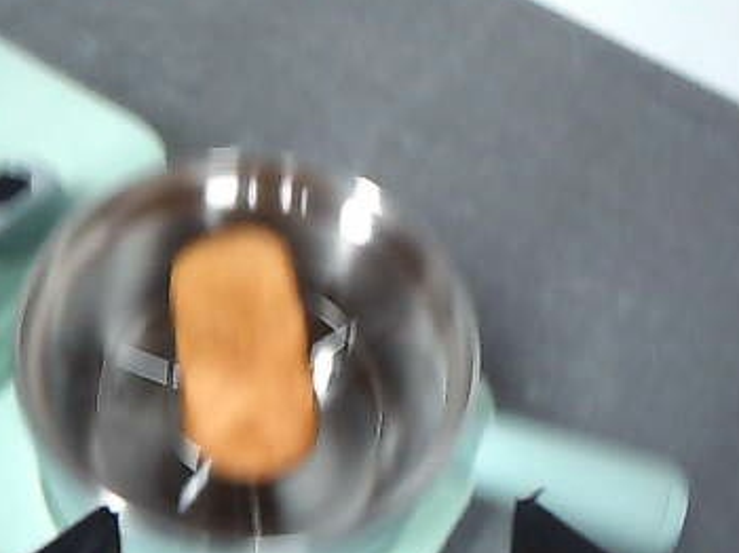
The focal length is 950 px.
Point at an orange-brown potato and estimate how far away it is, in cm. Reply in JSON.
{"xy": [239, 315], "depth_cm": 32.7}
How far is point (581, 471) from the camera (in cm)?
33.1
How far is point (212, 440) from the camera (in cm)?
31.4
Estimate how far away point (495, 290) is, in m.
0.52
